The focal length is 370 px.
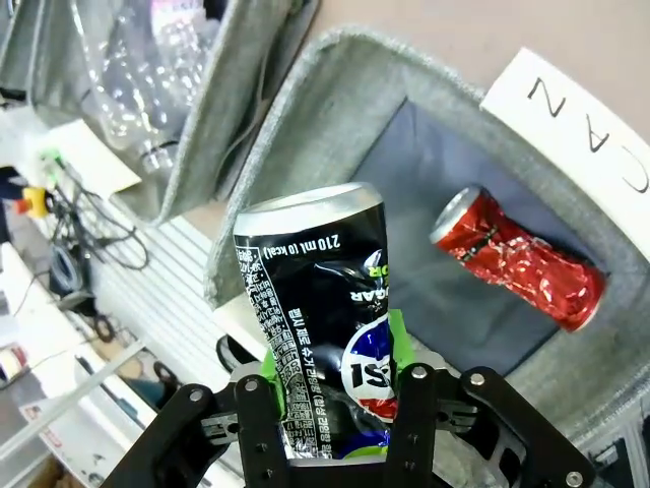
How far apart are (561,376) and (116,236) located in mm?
746

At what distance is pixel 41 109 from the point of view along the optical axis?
1.052ft

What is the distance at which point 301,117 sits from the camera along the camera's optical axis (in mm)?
224

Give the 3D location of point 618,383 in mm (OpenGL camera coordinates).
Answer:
(197, -89, -181)

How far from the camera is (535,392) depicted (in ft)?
0.869

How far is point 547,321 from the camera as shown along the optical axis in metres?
0.267

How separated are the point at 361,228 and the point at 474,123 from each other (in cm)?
18.3

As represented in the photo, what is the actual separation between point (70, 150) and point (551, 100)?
0.399 metres

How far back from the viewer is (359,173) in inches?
11.22

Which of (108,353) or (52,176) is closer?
(52,176)

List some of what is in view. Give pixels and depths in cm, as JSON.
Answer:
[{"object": "basket", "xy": [335, 82], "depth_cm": 22.2}]

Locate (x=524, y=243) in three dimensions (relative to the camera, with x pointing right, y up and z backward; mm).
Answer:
(133, 5, -222)

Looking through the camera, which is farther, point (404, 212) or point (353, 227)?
point (404, 212)

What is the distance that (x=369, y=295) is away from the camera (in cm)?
10.4

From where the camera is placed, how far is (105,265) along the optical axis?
2.336 feet

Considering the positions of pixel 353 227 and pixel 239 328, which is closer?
pixel 353 227

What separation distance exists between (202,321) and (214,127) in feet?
1.592

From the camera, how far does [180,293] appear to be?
2.119ft
